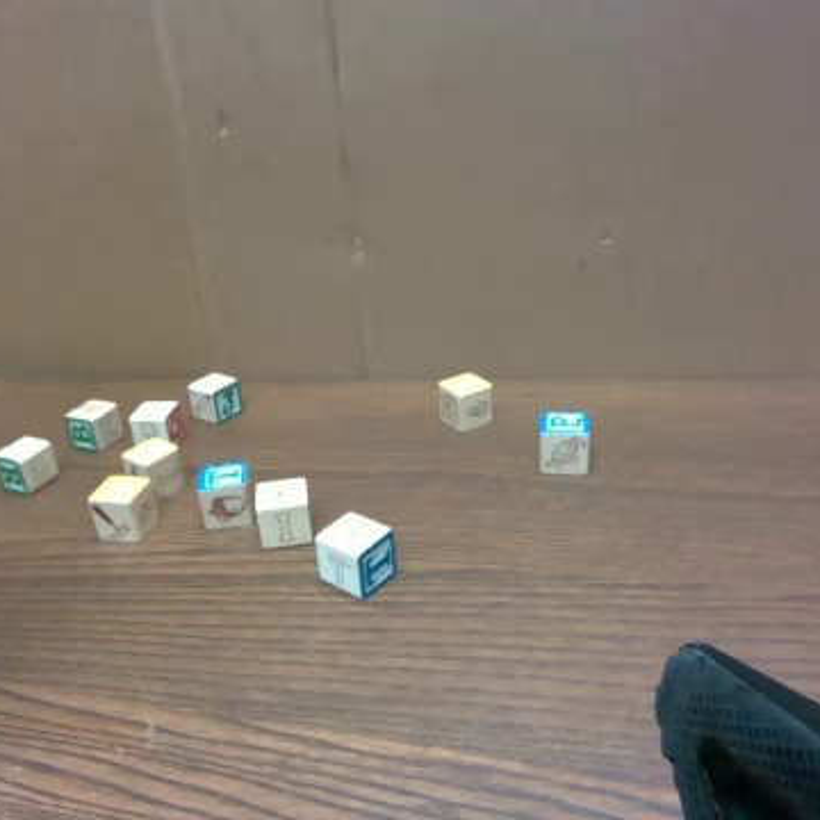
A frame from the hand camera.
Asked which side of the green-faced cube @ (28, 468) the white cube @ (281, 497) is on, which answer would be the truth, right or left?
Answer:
Right.
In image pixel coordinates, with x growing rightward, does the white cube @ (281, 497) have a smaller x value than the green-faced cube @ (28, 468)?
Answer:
No.
